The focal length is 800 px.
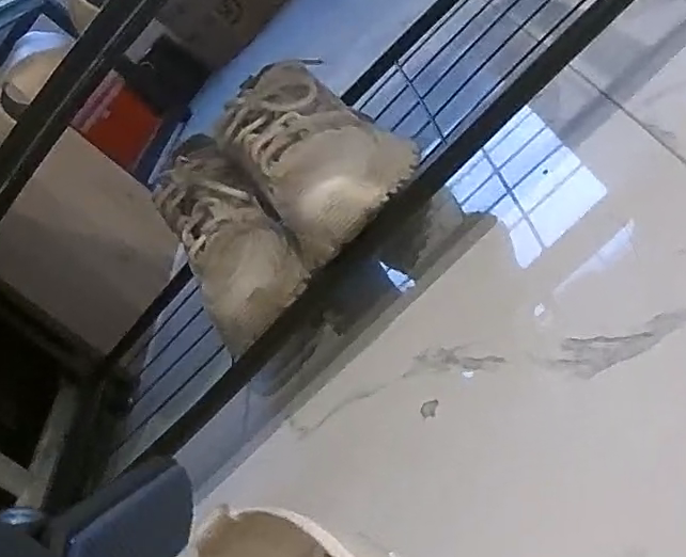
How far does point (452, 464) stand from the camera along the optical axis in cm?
36.0

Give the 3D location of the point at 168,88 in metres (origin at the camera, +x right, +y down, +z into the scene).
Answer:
(-0.681, -0.726, 2.954)

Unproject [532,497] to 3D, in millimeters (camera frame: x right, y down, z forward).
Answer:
(74, 88, 303)

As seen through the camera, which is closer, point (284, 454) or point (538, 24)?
point (284, 454)

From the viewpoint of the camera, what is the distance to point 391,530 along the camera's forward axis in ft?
1.198

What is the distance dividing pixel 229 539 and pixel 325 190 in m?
0.264

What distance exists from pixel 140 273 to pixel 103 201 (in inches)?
5.82

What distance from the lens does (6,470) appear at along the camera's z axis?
73.0 centimetres

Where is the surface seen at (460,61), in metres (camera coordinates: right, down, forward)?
(0.106, -0.204, 0.721)

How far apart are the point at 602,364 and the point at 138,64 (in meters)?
2.898

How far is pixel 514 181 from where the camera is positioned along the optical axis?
0.483 meters

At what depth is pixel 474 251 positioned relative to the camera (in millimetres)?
469

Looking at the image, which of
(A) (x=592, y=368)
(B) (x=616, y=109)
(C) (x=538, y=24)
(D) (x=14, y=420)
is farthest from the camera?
(D) (x=14, y=420)

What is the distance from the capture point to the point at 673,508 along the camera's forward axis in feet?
0.793

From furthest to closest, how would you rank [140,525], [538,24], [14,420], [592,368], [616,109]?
[14,420] > [538,24] > [616,109] > [592,368] > [140,525]

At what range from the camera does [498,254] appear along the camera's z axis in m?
0.444

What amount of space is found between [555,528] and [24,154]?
373 millimetres

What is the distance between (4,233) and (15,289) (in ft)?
0.322

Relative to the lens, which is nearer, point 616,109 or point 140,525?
point 140,525

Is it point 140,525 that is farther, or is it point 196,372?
point 196,372

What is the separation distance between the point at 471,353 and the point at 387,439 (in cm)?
6.5

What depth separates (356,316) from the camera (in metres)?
0.549

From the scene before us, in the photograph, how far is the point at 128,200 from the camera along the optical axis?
4.015 feet
